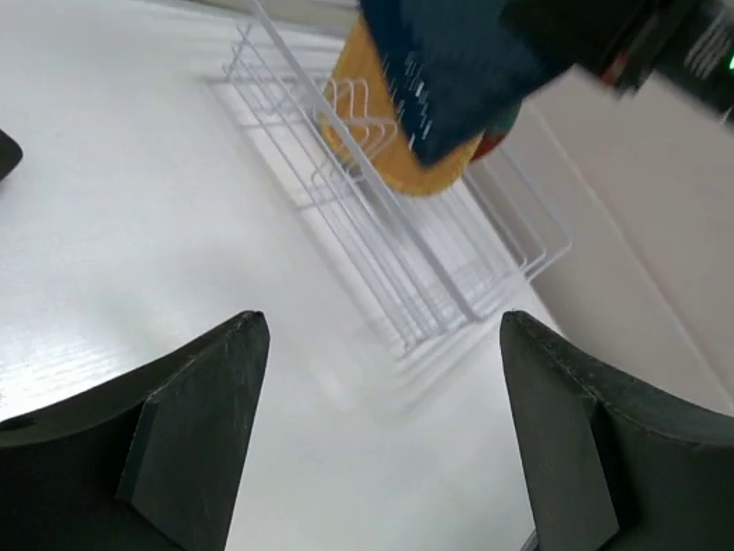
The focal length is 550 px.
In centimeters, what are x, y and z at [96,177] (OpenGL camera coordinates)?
(-22.0, 8.0, -45.6)

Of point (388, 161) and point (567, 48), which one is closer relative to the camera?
point (567, 48)

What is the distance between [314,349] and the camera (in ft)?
1.65

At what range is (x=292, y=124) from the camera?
2.150 feet

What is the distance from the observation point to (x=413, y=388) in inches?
21.91

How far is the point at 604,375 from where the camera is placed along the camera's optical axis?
0.09 m

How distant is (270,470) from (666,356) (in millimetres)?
625

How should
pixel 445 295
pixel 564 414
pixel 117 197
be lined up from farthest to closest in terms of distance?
pixel 445 295
pixel 117 197
pixel 564 414

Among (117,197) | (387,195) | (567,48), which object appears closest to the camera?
(567,48)

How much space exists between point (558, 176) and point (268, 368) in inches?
22.20

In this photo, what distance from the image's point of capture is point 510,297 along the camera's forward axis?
770mm

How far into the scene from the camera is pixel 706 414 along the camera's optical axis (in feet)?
0.24

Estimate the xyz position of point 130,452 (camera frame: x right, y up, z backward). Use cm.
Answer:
(-3.3, -2.5, -7.9)

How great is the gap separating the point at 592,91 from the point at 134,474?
2.697ft

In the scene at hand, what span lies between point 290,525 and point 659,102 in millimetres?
686

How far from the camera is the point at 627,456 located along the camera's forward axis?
6.4 centimetres

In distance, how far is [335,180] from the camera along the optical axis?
2.142 feet

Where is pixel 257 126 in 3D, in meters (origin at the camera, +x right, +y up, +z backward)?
(-0.122, 0.168, -0.617)

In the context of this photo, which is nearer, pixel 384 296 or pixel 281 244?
pixel 281 244

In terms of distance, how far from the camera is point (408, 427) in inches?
20.68

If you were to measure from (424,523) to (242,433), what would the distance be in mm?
401

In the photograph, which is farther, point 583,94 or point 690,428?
point 583,94

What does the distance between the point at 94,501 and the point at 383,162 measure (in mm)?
599
